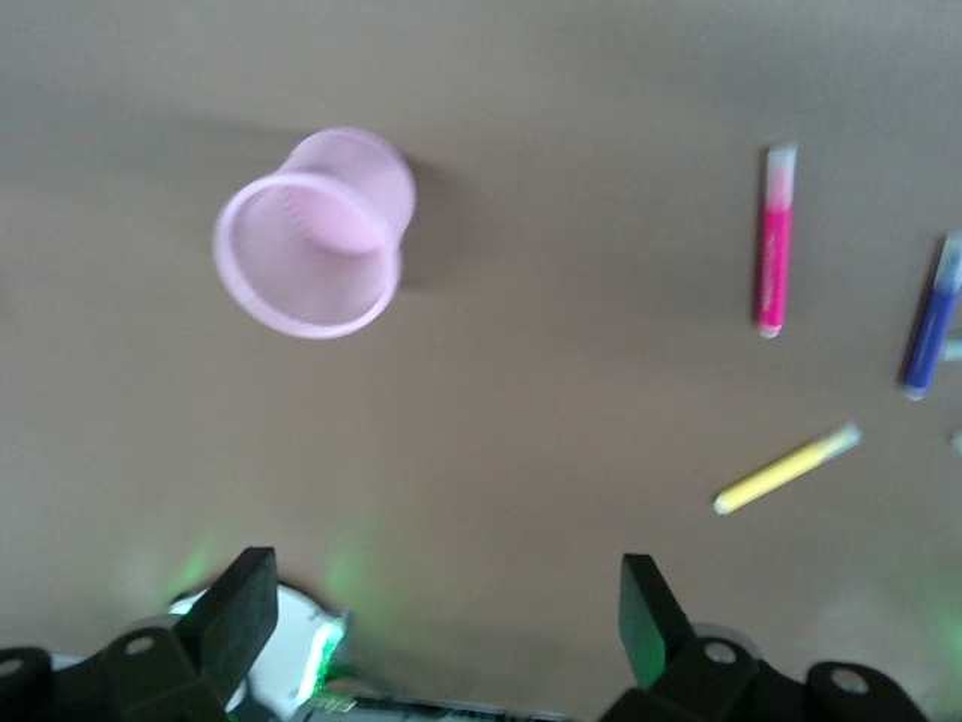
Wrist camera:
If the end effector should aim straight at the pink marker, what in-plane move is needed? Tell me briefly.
Approximately 0.198m right and 0.126m up.
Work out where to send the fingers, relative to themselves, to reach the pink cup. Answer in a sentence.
0.102m left, 0.131m up and 0.226m forward to get there.
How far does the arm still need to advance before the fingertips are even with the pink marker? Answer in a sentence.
It's 0.224m.
